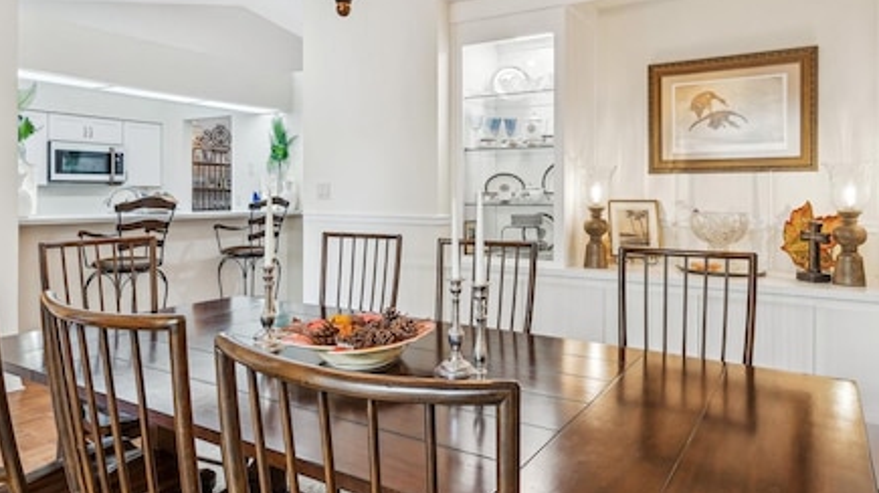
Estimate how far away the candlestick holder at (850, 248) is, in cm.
266.6
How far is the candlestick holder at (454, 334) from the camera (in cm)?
164.0
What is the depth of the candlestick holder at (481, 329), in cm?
170.2
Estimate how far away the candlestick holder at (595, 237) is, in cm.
324.0
